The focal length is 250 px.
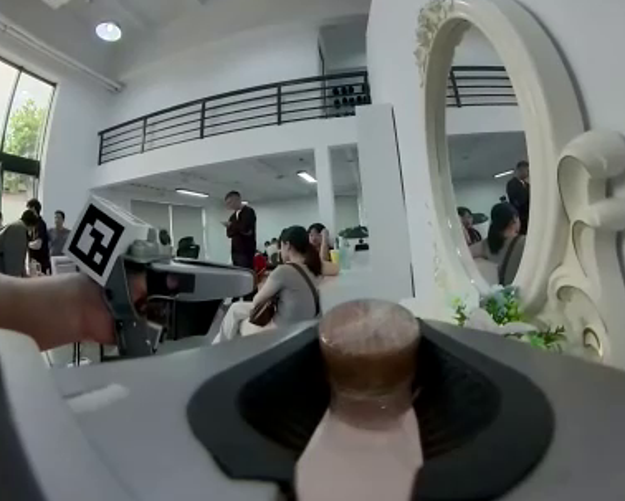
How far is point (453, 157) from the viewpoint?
0.564m

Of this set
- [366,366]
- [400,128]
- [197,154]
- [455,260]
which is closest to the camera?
[366,366]

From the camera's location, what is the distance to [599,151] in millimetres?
112

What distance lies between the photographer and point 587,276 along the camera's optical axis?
15.2 cm

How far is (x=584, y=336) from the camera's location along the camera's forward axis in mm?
160

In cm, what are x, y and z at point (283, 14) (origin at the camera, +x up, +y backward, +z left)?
(441.2, -355.2, 81.9)

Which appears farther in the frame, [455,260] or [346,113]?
[346,113]

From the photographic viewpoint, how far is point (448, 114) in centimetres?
52.8

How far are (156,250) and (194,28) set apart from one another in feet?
21.582

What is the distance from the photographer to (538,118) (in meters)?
0.165

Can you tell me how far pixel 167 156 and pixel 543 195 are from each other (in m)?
5.676

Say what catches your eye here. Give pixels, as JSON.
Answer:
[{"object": "brown cap", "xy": [369, 353]}, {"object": "small container", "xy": [356, 445]}]

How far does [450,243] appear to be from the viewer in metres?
0.607

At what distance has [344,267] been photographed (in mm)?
2106

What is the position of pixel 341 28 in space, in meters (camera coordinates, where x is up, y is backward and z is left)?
(4.153, -3.579, -0.345)

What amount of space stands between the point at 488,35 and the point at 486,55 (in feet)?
0.285

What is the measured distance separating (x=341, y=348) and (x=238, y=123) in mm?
4756

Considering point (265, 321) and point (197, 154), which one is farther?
point (197, 154)
